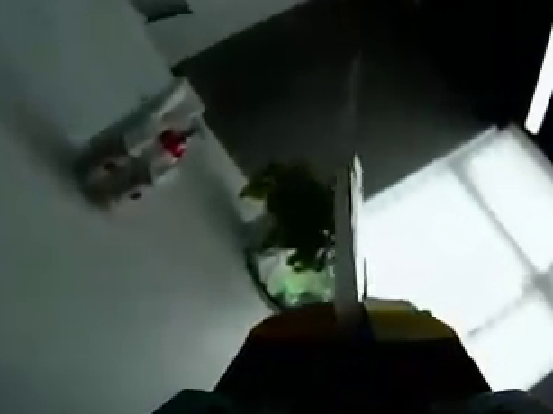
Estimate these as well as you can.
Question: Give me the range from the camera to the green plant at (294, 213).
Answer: 1153 mm.

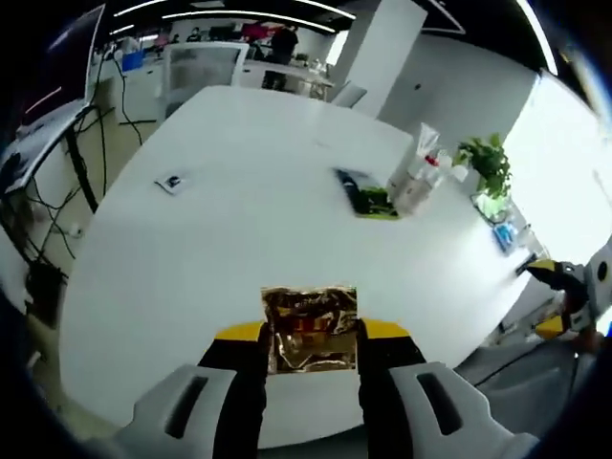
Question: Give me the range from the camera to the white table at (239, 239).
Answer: 246 mm.

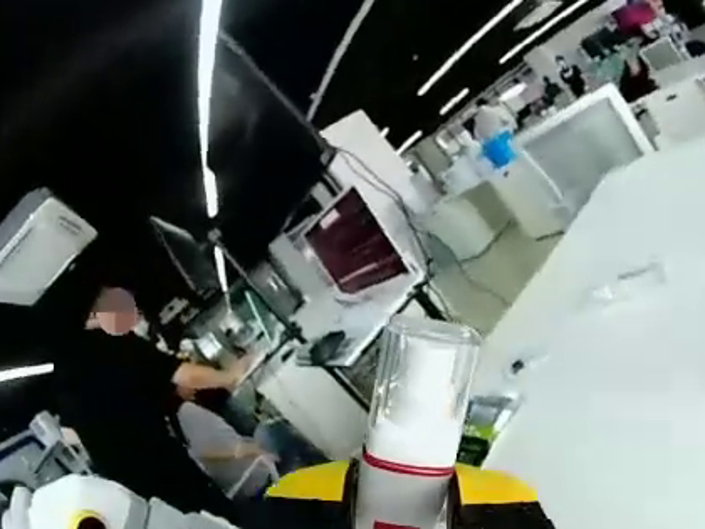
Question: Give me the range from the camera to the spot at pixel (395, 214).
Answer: 4554 mm.

